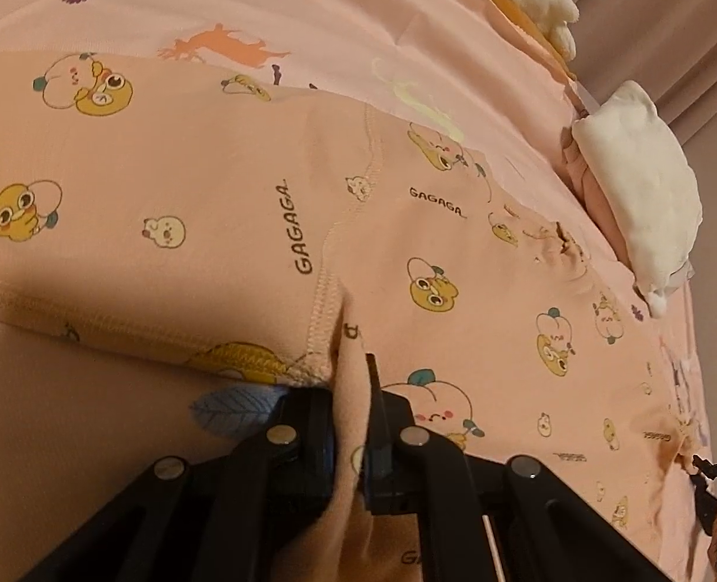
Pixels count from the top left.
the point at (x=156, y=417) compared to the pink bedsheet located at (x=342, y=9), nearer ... The point at (x=156, y=417)
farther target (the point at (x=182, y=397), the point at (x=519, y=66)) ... The point at (x=519, y=66)
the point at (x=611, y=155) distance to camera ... 0.317 metres
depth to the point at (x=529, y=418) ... 0.135 metres
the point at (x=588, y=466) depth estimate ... 0.140 metres
